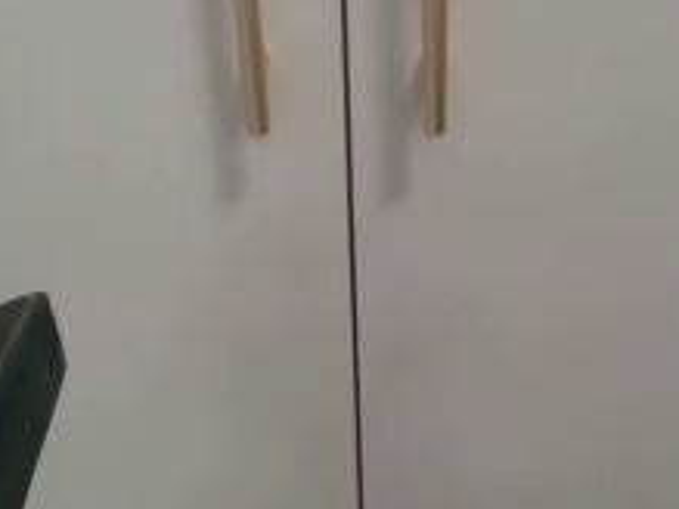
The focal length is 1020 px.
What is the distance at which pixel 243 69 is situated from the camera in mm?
436

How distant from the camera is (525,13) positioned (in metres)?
0.443

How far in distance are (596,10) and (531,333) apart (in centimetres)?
16.6

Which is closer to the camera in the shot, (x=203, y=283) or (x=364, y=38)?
(x=364, y=38)

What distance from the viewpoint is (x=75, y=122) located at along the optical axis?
47.5 centimetres

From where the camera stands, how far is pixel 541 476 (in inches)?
22.27

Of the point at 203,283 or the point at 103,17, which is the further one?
the point at 203,283

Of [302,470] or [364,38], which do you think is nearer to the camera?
[364,38]

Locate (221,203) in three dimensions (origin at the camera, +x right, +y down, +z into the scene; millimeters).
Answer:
(-58, -23, 492)

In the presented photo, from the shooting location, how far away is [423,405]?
0.545m

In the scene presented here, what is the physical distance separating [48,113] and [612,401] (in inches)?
12.75

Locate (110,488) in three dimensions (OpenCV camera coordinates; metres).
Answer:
(-0.136, 0.138, 0.581)

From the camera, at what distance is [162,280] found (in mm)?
513

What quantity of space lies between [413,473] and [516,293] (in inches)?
5.12

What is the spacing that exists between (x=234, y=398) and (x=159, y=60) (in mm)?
188

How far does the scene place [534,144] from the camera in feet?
1.546

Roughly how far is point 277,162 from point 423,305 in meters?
0.105

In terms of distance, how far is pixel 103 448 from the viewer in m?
0.567

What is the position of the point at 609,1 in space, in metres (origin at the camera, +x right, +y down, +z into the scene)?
(0.115, -0.107, 0.439)

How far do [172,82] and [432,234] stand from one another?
14.2cm

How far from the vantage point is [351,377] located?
0.538 m
